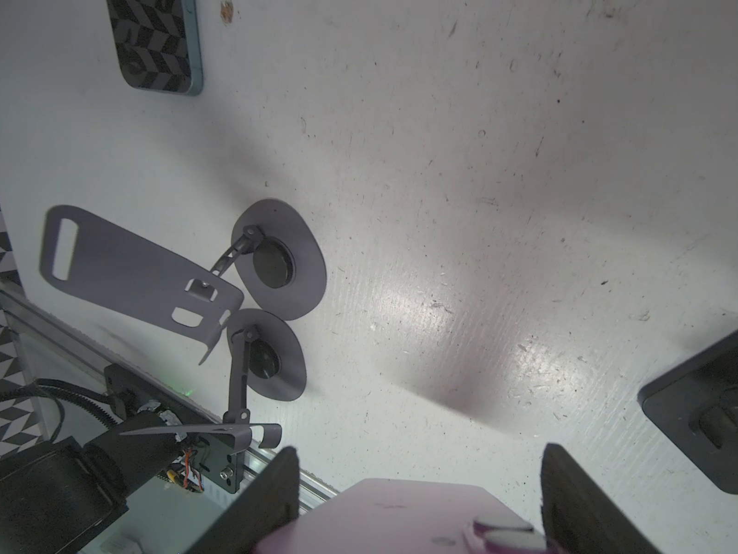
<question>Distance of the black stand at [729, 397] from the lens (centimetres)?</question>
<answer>About 10.6 cm from the camera.</answer>
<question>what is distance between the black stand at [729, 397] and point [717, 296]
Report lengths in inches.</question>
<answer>About 1.8 in.</answer>
